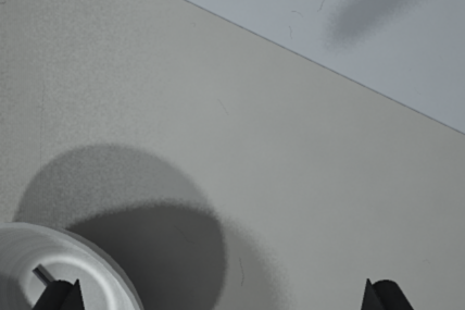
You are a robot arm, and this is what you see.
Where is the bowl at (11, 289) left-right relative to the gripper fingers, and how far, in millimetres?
left 144 mm
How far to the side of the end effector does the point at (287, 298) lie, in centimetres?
right 4.0 cm
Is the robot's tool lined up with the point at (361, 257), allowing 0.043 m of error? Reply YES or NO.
NO
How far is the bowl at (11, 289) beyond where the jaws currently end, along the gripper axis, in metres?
0.093 m
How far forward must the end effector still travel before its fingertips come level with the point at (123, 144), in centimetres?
10.6 cm
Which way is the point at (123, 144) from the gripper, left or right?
left
